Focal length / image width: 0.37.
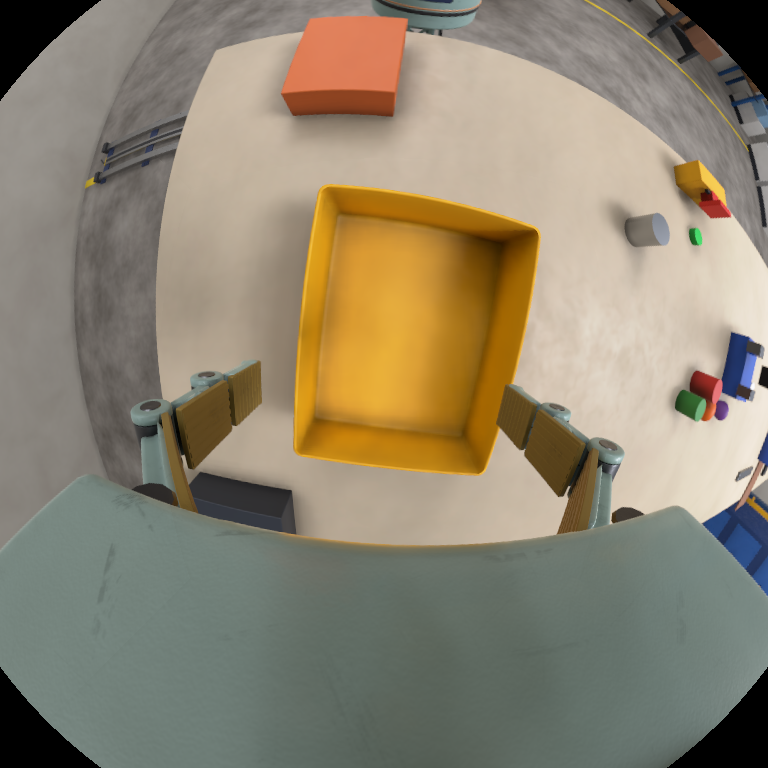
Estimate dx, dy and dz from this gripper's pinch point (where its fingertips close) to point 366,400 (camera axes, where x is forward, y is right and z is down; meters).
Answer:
(0.183, -0.023, 0.015)

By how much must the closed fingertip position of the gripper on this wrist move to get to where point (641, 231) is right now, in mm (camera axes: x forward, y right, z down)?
(70, 397, -241)

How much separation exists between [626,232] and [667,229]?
7.7 cm

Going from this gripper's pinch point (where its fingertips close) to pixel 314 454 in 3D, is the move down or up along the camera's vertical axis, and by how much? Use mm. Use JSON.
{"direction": "down", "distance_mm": 71}

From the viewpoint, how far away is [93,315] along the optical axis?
1.138 m

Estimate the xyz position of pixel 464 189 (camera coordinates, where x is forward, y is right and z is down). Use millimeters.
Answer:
(302, 104, -250)

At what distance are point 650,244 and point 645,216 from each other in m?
0.045

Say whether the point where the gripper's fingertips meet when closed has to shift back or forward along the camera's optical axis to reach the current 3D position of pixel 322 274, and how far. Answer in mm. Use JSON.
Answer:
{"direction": "forward", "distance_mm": 101}

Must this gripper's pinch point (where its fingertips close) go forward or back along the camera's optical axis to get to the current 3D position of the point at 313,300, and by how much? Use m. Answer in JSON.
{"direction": "forward", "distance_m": 0.082}

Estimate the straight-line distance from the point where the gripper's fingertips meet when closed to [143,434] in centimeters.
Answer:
15.0

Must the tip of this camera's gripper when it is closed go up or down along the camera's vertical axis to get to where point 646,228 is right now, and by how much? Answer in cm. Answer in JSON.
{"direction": "up", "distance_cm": 24.1}

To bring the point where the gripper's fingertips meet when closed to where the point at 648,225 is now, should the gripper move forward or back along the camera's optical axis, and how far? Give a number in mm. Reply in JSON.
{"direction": "forward", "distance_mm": 50}

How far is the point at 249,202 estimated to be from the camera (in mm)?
301

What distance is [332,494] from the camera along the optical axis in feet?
1.431

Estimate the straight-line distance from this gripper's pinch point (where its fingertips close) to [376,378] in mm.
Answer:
174

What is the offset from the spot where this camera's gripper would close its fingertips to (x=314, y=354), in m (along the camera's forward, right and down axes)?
(0.134, -0.082, -0.042)

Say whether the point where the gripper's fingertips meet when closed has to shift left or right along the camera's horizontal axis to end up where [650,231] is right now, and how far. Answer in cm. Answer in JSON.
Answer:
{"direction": "right", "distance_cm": 39.7}

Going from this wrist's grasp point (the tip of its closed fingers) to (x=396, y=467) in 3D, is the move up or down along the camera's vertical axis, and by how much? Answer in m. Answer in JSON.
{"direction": "down", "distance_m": 0.085}

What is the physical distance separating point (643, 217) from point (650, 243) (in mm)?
42

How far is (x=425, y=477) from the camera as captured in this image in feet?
1.402
